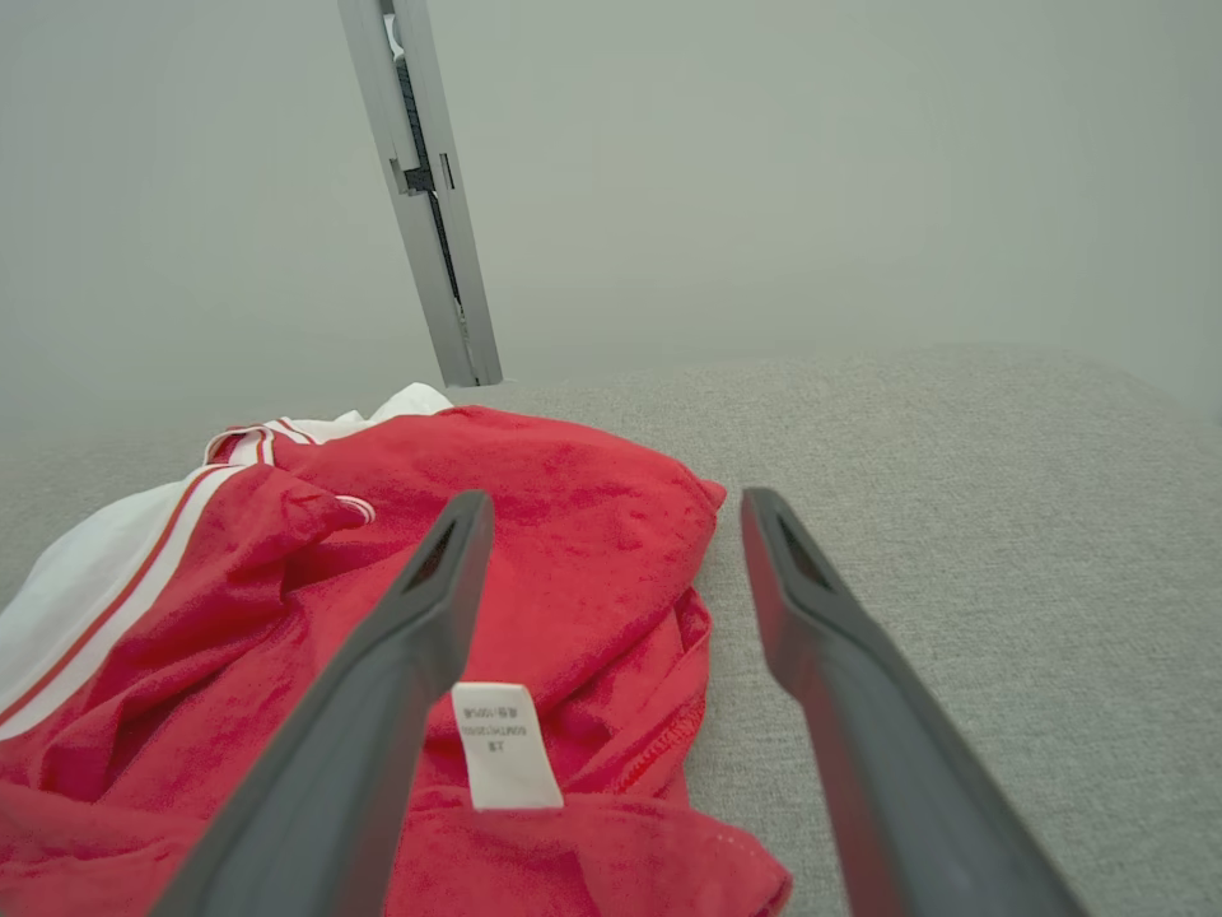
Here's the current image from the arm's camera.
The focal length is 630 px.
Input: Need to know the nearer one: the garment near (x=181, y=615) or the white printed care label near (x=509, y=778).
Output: The white printed care label.
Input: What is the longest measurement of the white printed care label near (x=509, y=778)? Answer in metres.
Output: 0.032 metres.
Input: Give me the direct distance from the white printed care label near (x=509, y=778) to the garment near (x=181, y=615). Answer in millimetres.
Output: 145 millimetres.
